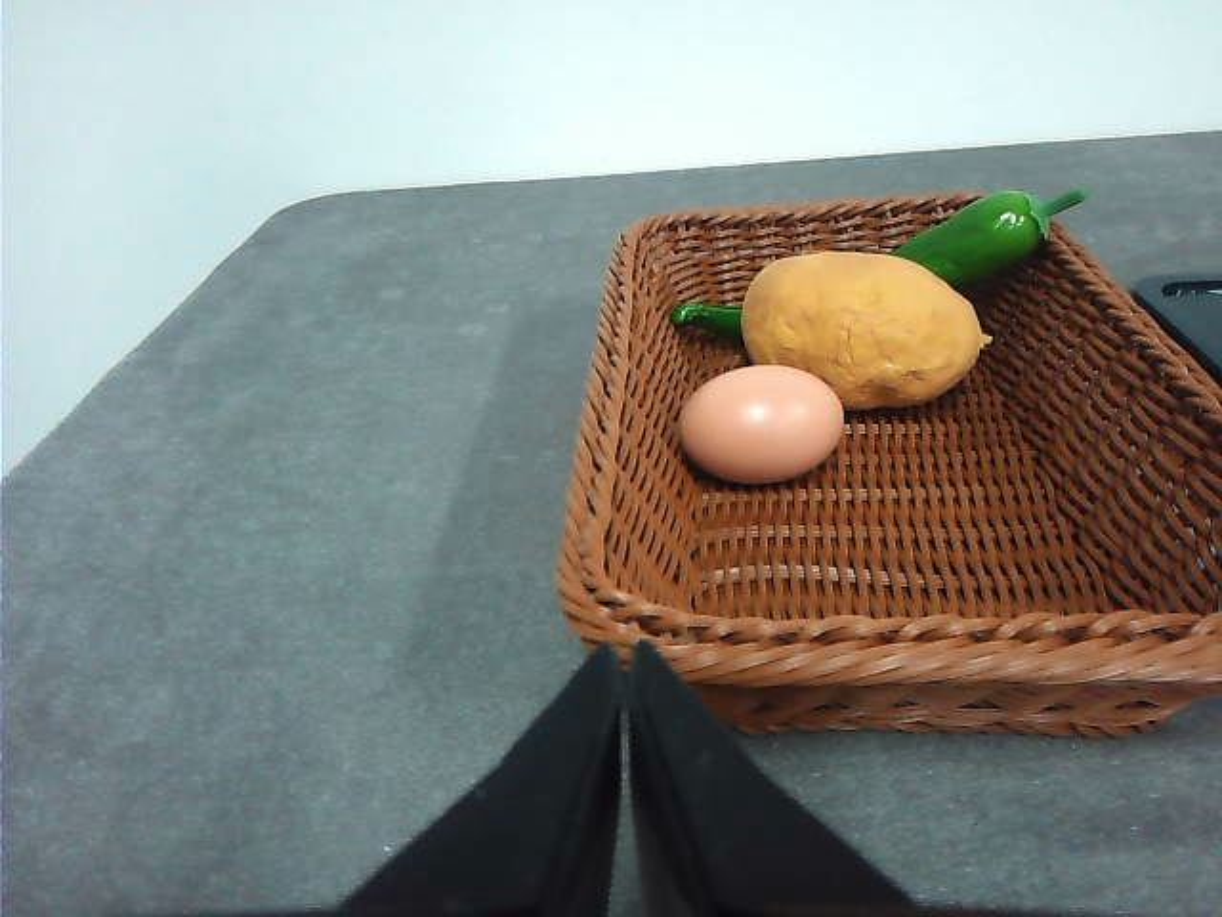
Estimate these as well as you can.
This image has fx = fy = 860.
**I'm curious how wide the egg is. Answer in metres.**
Close to 0.058 m.

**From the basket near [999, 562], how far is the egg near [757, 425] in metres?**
My estimate is 0.091 m.

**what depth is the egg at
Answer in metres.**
I'd estimate 0.302 m.

